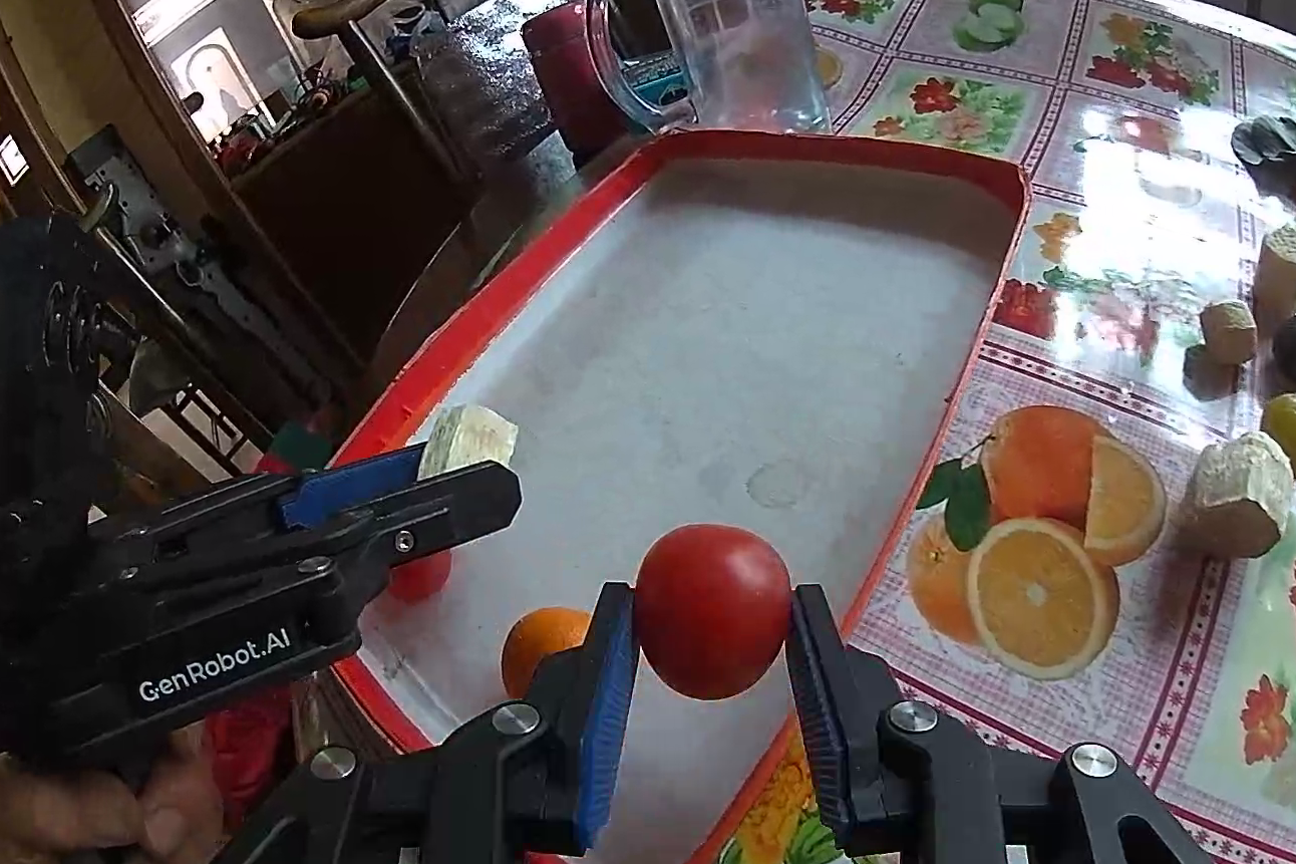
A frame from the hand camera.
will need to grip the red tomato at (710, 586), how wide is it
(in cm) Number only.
2.9
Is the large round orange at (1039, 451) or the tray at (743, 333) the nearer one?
large round orange
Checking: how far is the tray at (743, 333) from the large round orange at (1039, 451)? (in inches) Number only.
4.8
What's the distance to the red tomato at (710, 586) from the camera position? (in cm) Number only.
10.7
